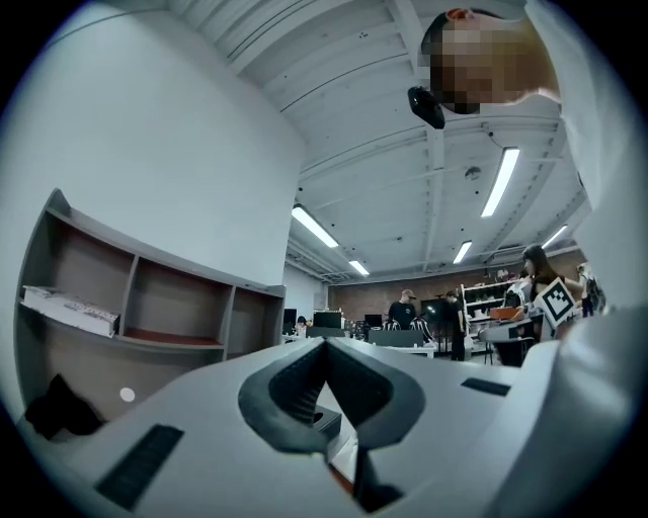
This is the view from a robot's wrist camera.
From the camera, how far is point (373,169), in m? Number only.
=> 1.75
Guess how far point (252,175) is from the lens. I need it in m. Number only.
=> 0.77
I need to know: is point (429,195) over 3 m from the camera?
=> no
distance from camera to point (430,333), in m? Number only.
=> 1.94
What is the distance between point (252,175) and point (251,340), measured point to point, in m? Number only.
=> 0.88
Work out which of point (251,143) and point (344,235) is closer to the camera.
=> point (251,143)
distance from camera to point (251,340), in m? Number only.
=> 0.62
